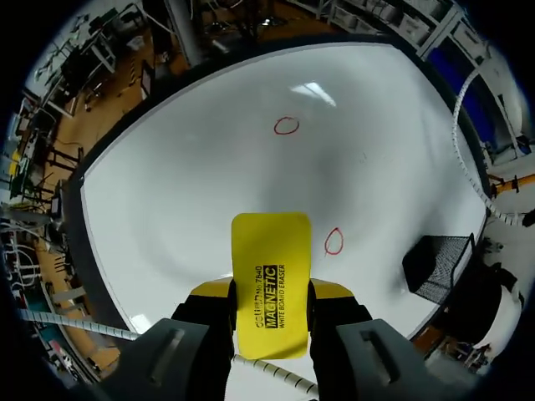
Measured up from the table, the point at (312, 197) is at 0.0 inches.
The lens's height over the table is 7.8 inches.
